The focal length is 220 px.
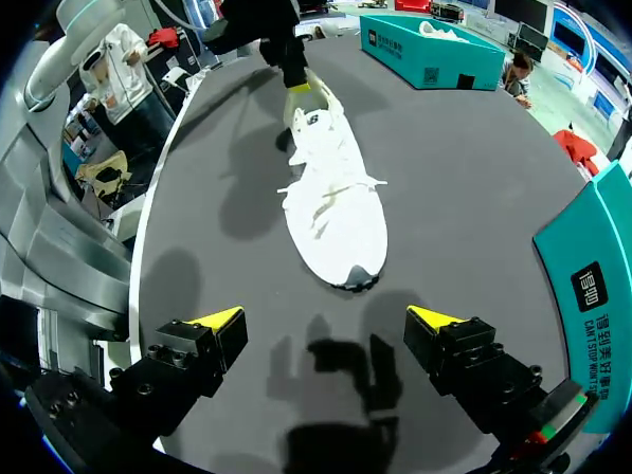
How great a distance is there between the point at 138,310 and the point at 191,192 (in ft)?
0.758

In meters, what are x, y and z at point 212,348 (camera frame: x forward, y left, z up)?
(0.074, 0.041, -0.044)

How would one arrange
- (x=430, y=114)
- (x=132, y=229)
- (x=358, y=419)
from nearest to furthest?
(x=358, y=419) < (x=430, y=114) < (x=132, y=229)

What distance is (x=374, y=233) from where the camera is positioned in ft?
0.648

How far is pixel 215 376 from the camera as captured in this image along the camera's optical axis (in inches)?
2.87

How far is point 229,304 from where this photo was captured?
0.831 ft

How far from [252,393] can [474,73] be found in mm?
765

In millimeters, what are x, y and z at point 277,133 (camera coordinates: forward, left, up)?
(382, 72, 191)

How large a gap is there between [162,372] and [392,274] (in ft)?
0.758

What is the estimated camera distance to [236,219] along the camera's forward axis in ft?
1.010

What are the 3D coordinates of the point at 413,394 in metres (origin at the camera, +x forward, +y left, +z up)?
(0.175, -0.099, -0.164)

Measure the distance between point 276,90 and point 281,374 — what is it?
1.928 ft

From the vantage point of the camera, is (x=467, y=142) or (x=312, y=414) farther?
(x=467, y=142)

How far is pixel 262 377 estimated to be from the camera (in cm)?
20.9

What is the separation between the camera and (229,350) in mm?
89

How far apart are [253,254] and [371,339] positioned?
17.3 cm

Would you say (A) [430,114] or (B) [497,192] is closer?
(B) [497,192]

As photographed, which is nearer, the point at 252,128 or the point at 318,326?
the point at 318,326

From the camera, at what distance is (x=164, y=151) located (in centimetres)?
46.6

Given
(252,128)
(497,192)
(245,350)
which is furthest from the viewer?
(252,128)

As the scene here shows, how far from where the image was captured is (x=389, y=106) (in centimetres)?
37.6

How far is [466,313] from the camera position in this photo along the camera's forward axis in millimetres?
200

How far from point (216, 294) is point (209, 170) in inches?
9.28
